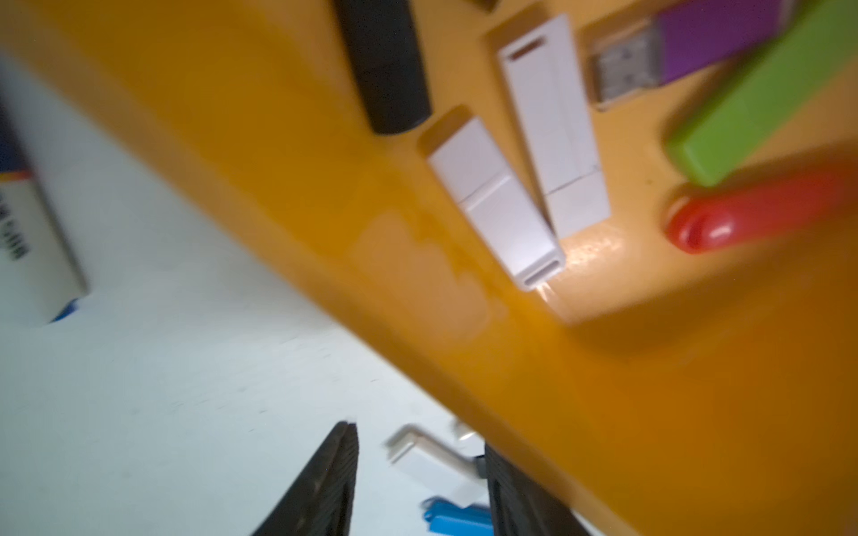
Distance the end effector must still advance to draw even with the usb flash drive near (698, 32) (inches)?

~1.1 inches

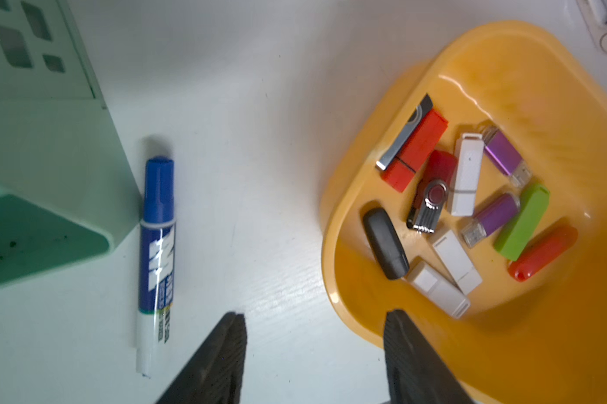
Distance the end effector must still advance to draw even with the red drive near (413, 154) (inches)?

~4.3 inches

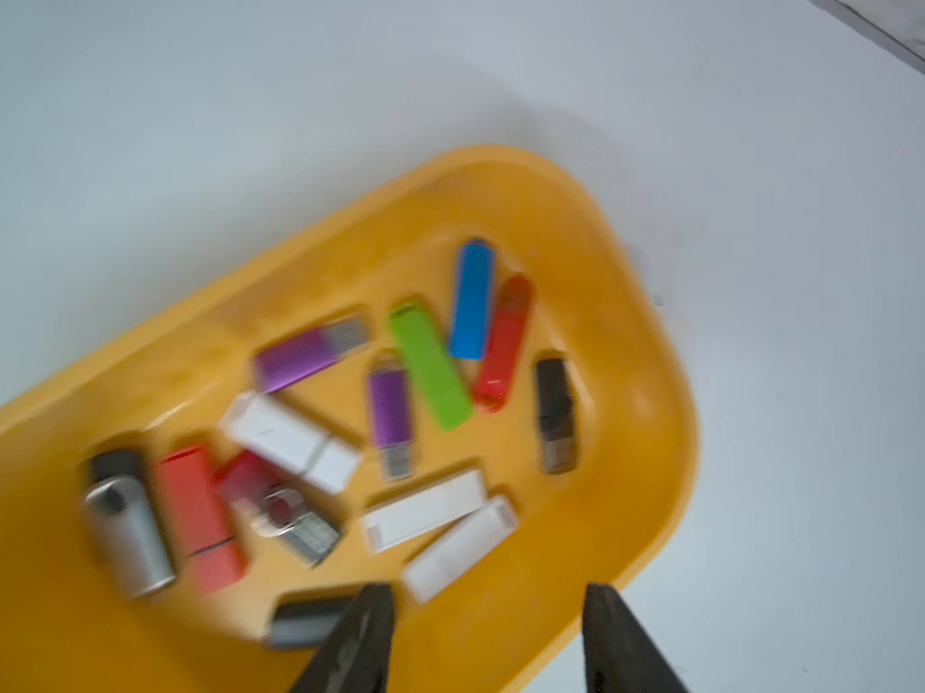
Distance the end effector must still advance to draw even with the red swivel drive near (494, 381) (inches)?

~4.8 inches

